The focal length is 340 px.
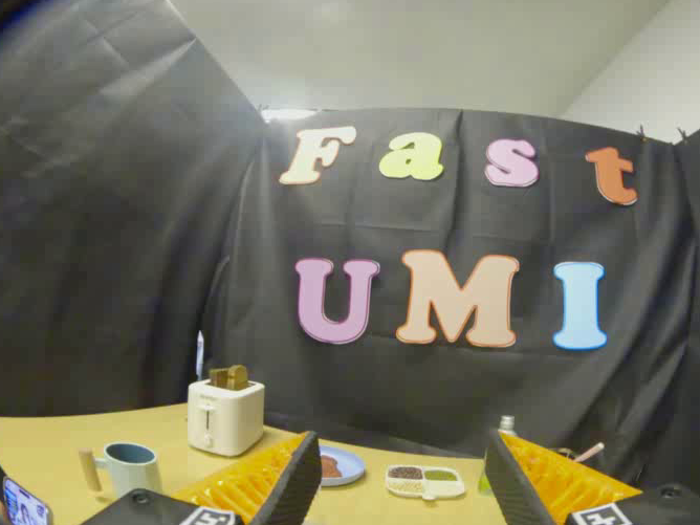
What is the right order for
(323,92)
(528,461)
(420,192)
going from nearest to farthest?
1. (528,461)
2. (420,192)
3. (323,92)

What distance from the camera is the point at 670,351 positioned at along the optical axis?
2.007 ft

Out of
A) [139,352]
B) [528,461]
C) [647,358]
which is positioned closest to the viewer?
[528,461]

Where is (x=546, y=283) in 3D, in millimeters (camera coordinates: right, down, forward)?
(575, 60, 894)

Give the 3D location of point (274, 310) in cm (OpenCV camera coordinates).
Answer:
(-27.4, 18.8, 119.4)

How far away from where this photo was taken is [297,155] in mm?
1506

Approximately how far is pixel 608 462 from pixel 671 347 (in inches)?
16.57

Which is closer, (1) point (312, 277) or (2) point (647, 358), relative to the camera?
(2) point (647, 358)

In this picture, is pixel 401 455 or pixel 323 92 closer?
pixel 401 455

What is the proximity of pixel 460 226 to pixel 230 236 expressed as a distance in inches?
36.27

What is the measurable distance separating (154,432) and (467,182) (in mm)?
1303

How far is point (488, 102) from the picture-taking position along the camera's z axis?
1526 millimetres

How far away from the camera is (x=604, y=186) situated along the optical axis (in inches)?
36.76

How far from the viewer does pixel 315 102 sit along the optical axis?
1697 mm

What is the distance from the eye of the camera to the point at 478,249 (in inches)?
39.78

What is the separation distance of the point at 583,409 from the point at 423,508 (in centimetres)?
55.3

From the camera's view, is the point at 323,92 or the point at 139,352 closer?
the point at 139,352

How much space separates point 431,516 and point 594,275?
867mm

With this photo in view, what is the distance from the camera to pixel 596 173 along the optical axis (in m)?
0.962

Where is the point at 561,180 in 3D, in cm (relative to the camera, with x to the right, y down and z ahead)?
(71.1, -35.4, 100.5)

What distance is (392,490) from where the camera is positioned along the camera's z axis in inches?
19.66

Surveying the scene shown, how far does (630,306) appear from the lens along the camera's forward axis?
28.74 inches

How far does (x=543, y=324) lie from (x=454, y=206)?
52.8cm
